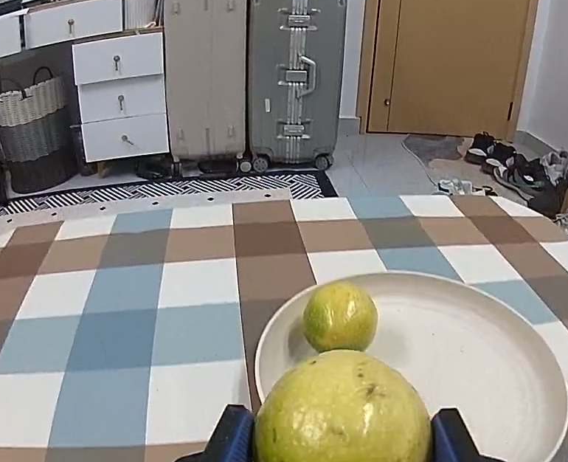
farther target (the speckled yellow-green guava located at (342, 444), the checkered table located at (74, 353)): The checkered table
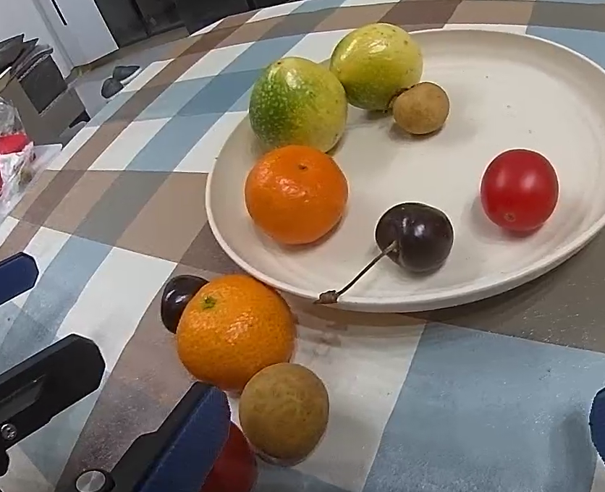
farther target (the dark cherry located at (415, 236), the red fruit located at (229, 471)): The dark cherry
